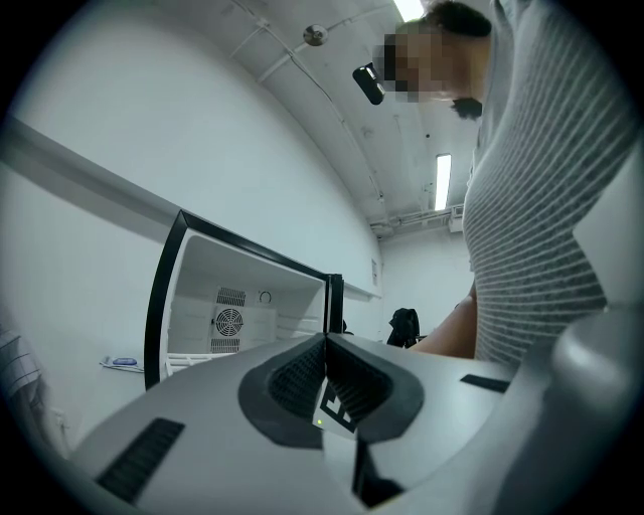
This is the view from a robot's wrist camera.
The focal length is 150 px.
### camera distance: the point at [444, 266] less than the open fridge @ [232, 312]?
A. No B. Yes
A

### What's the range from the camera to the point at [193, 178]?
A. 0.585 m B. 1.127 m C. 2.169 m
A

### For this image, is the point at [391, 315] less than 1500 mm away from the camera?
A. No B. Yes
A

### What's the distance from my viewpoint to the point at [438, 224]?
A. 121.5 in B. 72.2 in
A

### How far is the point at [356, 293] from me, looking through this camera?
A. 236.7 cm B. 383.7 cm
A

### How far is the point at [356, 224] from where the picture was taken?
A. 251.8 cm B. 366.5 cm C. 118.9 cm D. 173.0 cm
A

